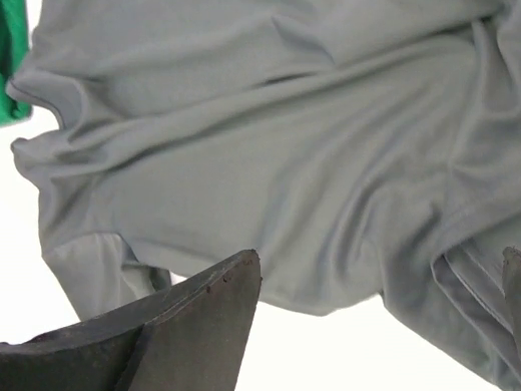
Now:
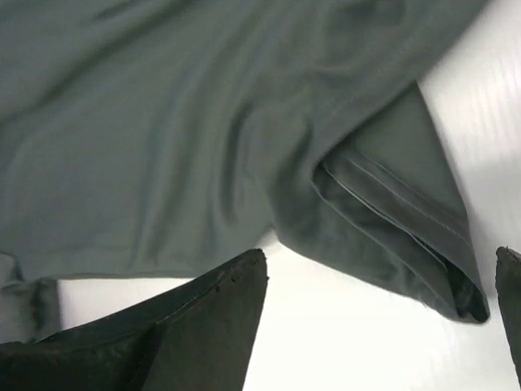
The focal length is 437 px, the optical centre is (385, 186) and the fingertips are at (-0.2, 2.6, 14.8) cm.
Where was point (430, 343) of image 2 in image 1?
out of view
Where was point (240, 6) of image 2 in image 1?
[395, 96]
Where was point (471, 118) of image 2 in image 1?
out of view
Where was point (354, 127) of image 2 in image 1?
[483, 229]
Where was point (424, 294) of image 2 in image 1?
out of view
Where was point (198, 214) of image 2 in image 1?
[309, 257]
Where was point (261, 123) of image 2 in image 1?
[389, 198]
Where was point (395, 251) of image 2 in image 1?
[497, 345]
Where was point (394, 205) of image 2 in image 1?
[502, 302]
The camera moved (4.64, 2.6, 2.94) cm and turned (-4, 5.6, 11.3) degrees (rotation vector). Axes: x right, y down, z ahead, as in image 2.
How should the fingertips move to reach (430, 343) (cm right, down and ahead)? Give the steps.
Same point in image 1: out of view, so can't triangulate
Depth by eye ≈ 23.1 cm
Right of the camera = (x - centre x) · depth / focal length = (430 - 385) · 23.1 / 437 = 2.4 cm
Down from the camera = (y - centre y) · depth / focal length = (343 - 186) · 23.1 / 437 = 8.3 cm
Offset = (right, down, depth) - fingertips = (2.4, 8.3, 23.1) - (-0.2, 2.6, 14.8) = (2.6, 5.7, 8.3) cm
Between the fingers? no
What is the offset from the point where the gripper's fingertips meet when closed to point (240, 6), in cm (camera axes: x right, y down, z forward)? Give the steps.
Same point in image 1: (395, 96)
Lens distortion: small
Without the rotation = (395, 96) rotated by (4, -5.6, -11.3) degrees = (331, 67)
Shift in x = 331 - 240 = 91 px
Pixels from centre = 331 - 385 = -54 px
Depth = (focal length · move right - pixels from centre · move ahead) / shift = (437 · 4.64 - (-54) · 2.94) / 91 = (2027.68 - (-158.76)) / 91 = 2186.44 / 91 = 24.0 cm
Right of the camera = (x - centre x) · depth / focal length = (240 - 385) · 24.0 / 437 = -8.0 cm
Down from the camera = (y - centre y) · depth / focal length = (6 - 186) · 24.0 / 437 = -9.9 cm
Offset = (right, down, depth) - fingertips = (-8.0, -9.9, 24.0) - (-0.2, 2.6, 14.8) = (-7.8, -12.5, 9.2) cm
Between the fingers? no
